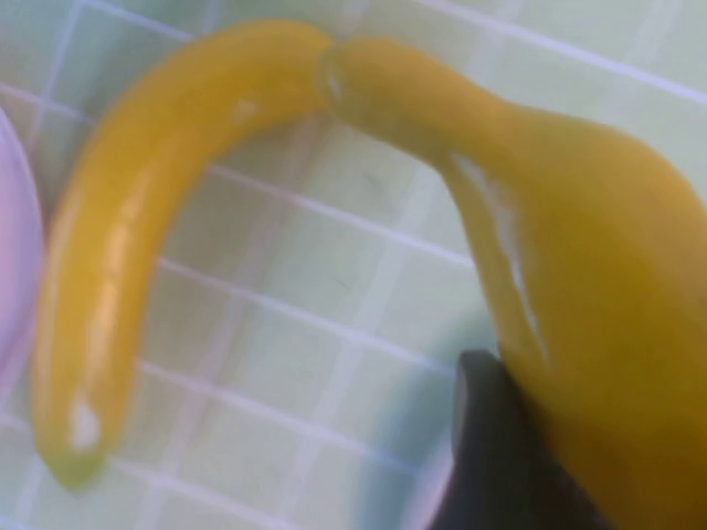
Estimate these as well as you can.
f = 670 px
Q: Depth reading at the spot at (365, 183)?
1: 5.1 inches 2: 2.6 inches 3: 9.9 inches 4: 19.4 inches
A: 3
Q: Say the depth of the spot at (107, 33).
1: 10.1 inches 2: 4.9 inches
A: 1
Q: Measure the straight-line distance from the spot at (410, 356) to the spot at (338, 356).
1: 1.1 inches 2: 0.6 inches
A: 1
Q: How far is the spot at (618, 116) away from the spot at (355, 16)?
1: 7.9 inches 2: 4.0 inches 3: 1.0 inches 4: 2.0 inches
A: 2
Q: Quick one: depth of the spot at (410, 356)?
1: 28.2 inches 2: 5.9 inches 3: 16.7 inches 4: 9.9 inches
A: 4
